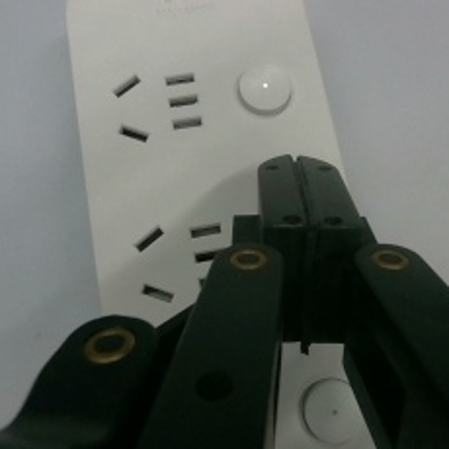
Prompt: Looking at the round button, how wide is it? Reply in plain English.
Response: 0.6 in, roughly.

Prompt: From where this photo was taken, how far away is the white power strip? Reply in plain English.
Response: It's about 4.6 in away.

